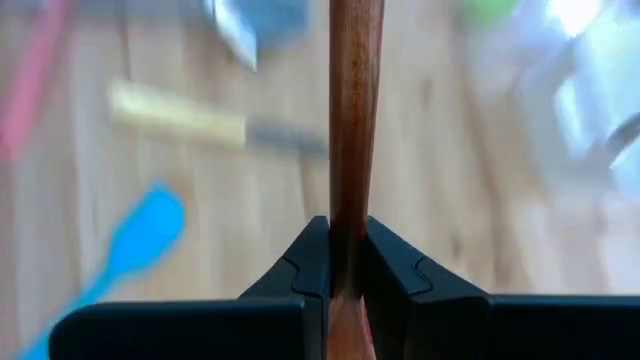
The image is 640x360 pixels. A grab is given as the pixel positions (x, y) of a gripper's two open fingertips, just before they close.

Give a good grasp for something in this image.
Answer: [[182, 144], [195, 101]]

